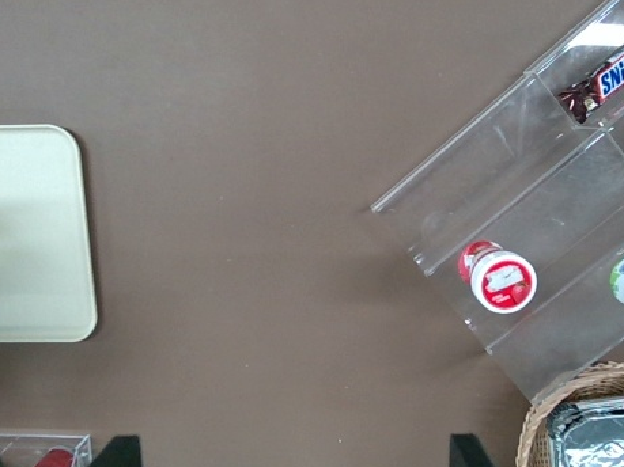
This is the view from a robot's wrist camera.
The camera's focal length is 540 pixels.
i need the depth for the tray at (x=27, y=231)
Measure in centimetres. 64.4 centimetres
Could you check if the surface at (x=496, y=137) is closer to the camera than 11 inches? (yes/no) no
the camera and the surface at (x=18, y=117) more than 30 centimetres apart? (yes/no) yes
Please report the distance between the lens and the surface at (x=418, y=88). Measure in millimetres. 586 millimetres
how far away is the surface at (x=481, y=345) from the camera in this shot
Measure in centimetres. 63.2 centimetres
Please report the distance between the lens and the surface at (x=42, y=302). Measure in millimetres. 657 millimetres
